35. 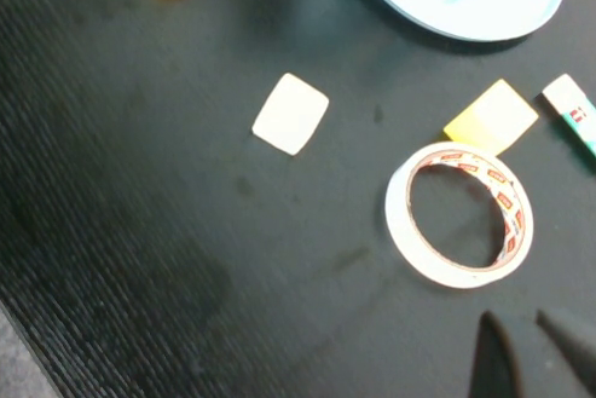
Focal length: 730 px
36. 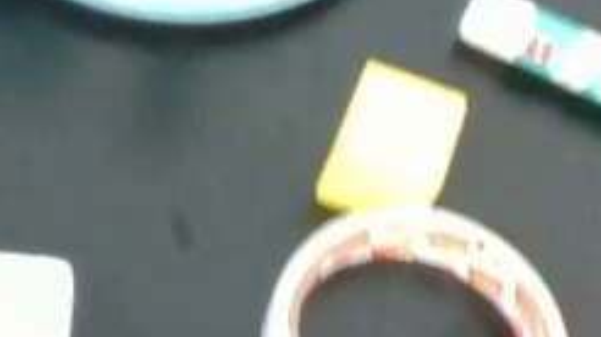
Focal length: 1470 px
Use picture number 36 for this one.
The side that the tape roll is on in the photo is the right.
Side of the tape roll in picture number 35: right.
